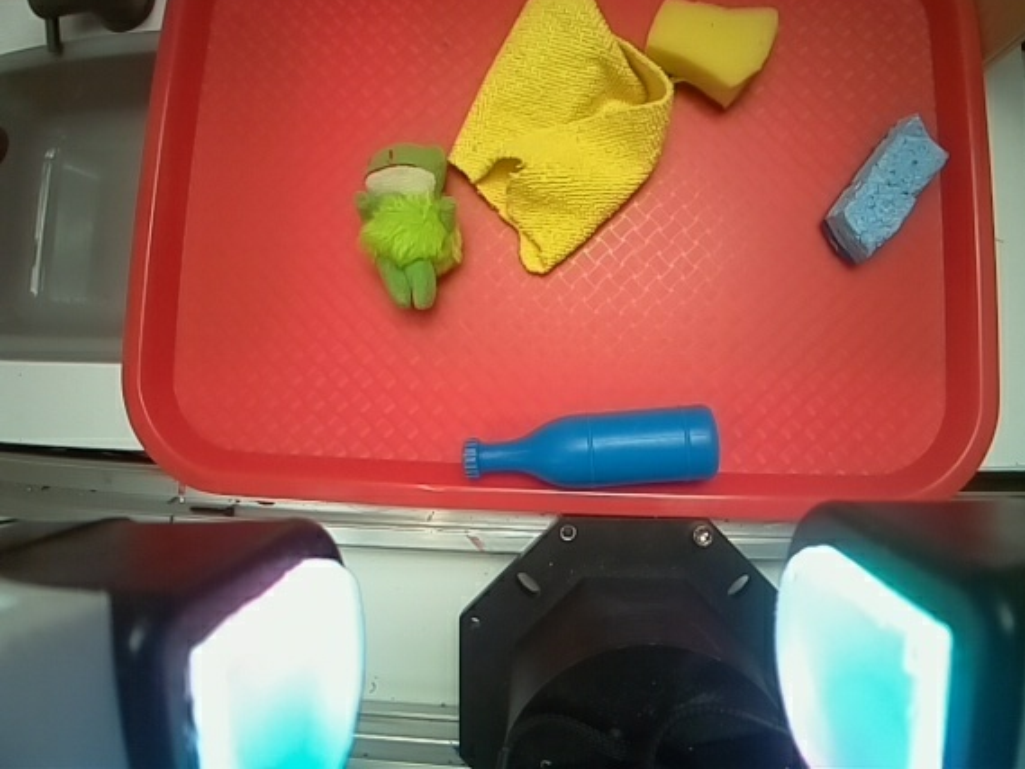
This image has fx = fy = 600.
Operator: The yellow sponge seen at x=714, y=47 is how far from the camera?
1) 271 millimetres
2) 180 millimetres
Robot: 1) 271 millimetres
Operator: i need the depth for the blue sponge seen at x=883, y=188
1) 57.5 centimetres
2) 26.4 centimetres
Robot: 2) 26.4 centimetres
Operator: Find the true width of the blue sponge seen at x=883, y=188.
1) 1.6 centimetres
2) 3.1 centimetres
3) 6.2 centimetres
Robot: 2) 3.1 centimetres
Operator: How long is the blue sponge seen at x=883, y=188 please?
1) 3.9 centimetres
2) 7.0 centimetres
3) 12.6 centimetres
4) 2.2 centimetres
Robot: 2) 7.0 centimetres
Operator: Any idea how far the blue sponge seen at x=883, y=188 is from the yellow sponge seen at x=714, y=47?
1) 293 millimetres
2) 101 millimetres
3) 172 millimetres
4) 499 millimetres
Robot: 2) 101 millimetres
